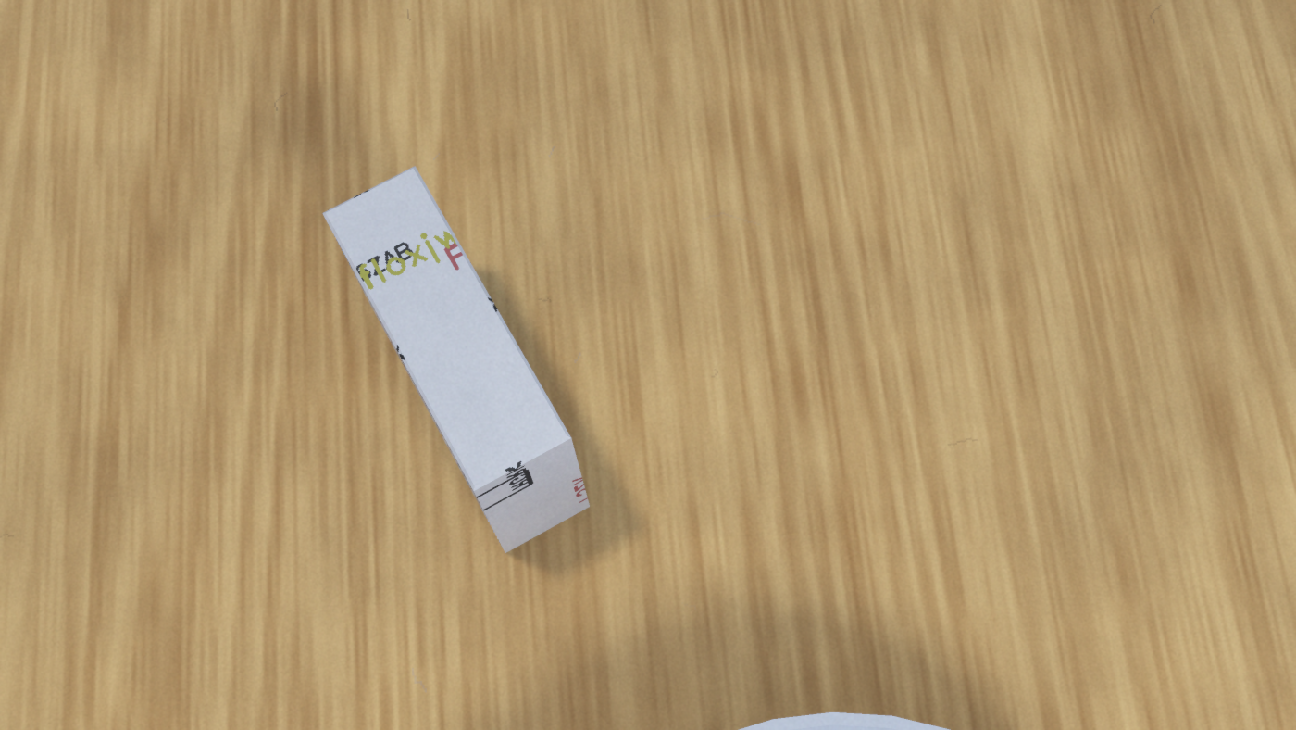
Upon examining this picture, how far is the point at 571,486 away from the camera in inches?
17.01

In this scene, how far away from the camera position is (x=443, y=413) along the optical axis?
0.40m

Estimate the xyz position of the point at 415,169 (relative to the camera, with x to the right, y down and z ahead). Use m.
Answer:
(-0.062, -0.052, 0.424)

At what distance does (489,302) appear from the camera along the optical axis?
40.9 cm

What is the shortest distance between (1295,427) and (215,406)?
0.32 meters

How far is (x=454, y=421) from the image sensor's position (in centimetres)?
39.8

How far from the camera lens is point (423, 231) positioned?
0.42m

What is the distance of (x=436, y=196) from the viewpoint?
1.623 ft

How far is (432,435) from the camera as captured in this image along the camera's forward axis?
0.47 meters

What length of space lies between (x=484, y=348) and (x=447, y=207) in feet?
0.33

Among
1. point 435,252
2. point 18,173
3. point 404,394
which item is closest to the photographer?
point 435,252

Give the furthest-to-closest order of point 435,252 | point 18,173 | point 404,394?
point 18,173 → point 404,394 → point 435,252

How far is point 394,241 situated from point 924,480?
165 millimetres

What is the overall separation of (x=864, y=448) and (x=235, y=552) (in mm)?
184

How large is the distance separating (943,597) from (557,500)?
4.39 inches

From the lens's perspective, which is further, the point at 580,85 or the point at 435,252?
the point at 580,85

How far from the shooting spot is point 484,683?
442 millimetres

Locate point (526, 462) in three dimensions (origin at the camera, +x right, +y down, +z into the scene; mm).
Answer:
(-30, 24, 395)

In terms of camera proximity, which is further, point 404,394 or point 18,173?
point 18,173

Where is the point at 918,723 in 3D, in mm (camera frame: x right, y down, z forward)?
(66, 87, 387)

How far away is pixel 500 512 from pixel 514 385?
3.8 centimetres

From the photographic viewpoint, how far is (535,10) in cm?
51.7
